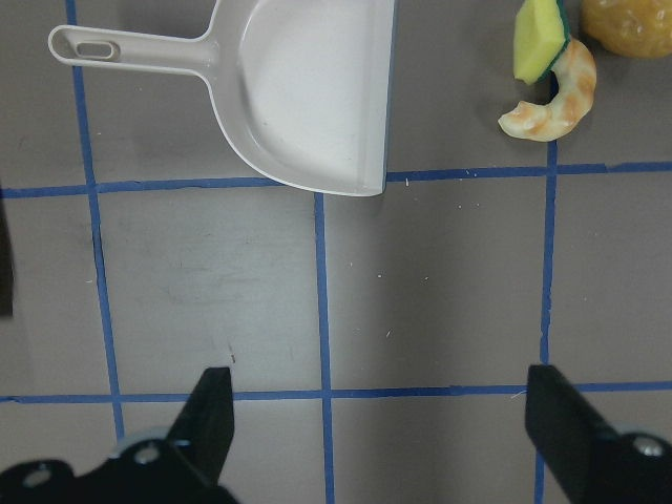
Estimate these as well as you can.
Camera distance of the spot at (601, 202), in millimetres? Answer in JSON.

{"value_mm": 508}

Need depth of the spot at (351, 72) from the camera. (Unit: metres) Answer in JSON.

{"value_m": 0.492}

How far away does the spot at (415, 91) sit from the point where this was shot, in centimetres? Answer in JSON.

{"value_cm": 49.4}

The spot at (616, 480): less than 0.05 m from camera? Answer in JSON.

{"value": false}

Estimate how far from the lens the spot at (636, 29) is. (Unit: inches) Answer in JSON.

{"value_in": 17.5}

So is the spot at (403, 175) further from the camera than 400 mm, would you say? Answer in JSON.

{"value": true}

